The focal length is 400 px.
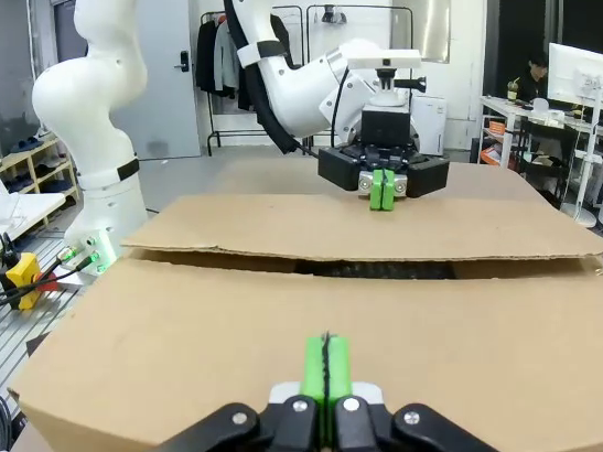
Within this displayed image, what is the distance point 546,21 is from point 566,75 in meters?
1.771

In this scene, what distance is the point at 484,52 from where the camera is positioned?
11.632 ft

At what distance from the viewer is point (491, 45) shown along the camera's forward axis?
11.405ft

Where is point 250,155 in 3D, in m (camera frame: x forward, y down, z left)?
(3.810, -0.691, 0.497)

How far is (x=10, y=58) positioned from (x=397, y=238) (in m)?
3.524

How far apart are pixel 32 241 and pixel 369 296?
0.926m

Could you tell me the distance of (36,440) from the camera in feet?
0.710

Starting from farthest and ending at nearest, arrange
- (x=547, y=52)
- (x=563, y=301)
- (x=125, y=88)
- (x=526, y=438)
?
(x=547, y=52) > (x=125, y=88) > (x=563, y=301) > (x=526, y=438)

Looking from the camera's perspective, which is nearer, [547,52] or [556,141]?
[556,141]

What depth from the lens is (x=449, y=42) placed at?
3539mm

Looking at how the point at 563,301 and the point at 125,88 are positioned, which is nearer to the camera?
the point at 563,301

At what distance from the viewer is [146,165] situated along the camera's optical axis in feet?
12.258

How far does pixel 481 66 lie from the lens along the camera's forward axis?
11.811 feet

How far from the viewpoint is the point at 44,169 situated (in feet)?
8.958

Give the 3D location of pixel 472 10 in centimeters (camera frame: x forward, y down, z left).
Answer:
(337.3, -225.5, -174.4)

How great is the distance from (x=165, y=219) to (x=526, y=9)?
448.4cm

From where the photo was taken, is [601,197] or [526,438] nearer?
[526,438]

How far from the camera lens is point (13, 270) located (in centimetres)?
55.9

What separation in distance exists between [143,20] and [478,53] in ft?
11.080

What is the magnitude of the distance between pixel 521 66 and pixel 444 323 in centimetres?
438.4

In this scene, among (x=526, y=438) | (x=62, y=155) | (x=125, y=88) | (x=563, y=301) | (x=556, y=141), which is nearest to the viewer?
(x=526, y=438)

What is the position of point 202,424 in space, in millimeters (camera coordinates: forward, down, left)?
(93, 52, 27)

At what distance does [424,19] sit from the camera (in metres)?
3.465
